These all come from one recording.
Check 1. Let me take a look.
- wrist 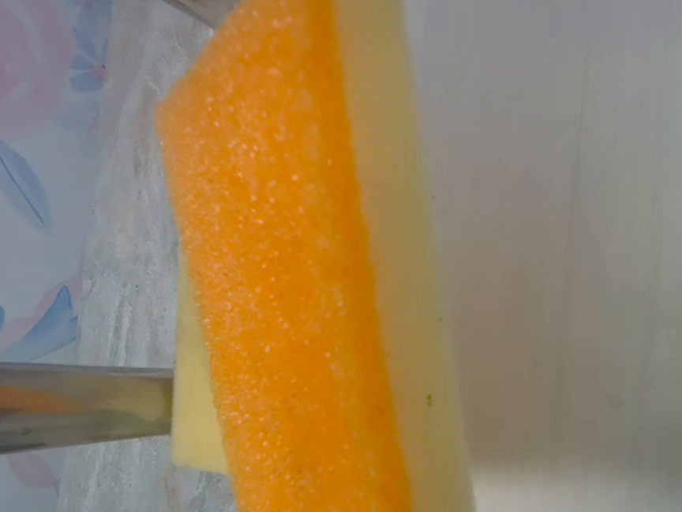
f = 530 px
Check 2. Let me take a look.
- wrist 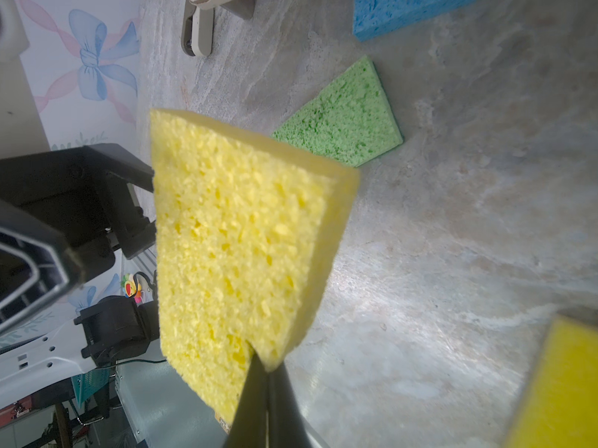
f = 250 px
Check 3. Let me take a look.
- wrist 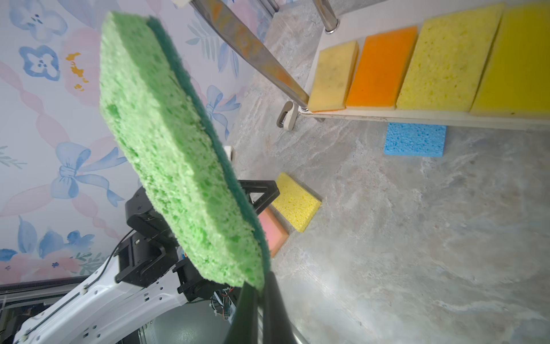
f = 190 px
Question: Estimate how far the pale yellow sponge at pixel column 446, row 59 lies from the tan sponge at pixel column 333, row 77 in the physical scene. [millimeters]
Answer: About 151 millimeters

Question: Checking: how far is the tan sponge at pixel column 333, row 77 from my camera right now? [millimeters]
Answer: About 352 millimeters

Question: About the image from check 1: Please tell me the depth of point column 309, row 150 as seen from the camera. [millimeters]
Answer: About 92 millimeters

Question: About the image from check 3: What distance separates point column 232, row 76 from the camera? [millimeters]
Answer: About 685 millimeters

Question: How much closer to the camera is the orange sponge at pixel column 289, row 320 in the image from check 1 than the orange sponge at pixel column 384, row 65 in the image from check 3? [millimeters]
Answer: 193 millimeters

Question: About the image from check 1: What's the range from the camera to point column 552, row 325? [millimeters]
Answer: About 126 millimeters

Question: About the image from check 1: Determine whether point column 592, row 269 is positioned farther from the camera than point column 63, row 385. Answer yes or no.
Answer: No

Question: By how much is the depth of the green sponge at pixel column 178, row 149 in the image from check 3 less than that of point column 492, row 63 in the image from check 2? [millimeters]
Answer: 105 millimeters

